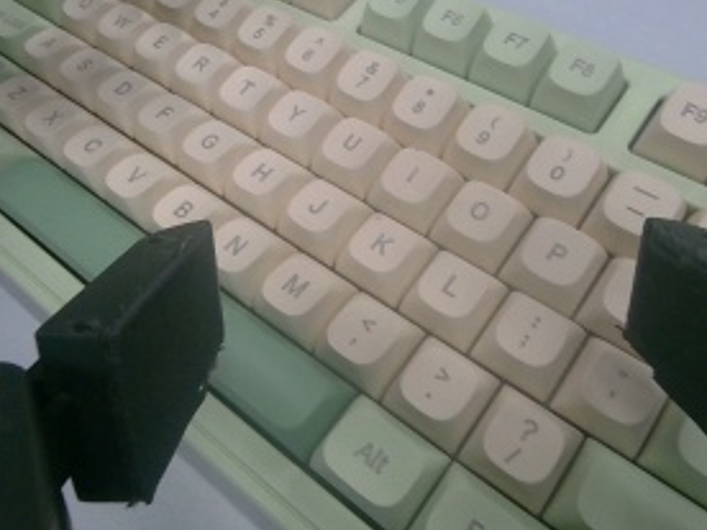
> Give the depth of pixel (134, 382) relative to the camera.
6.8 centimeters
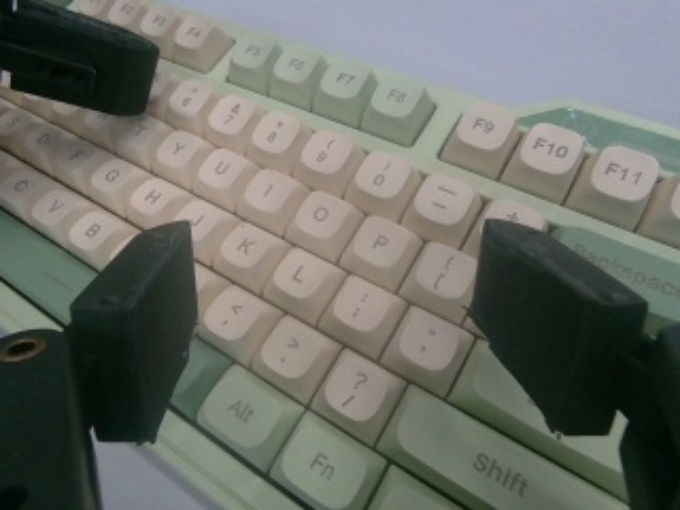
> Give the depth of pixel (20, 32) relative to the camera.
12.6 centimeters
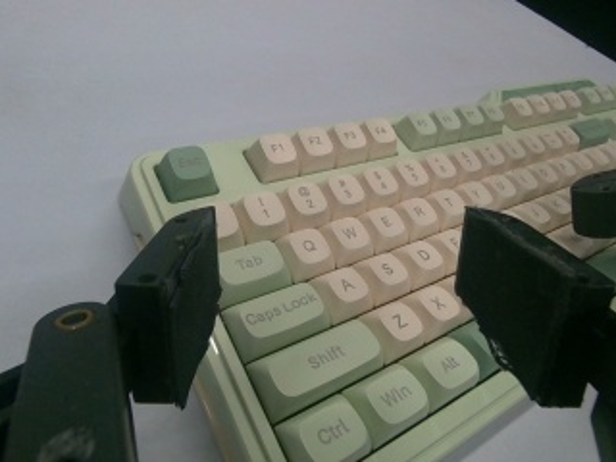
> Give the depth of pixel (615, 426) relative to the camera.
6.2 centimeters
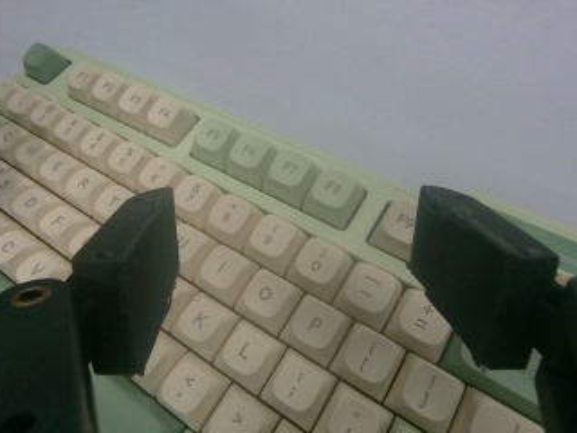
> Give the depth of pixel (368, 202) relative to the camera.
15.2 centimeters
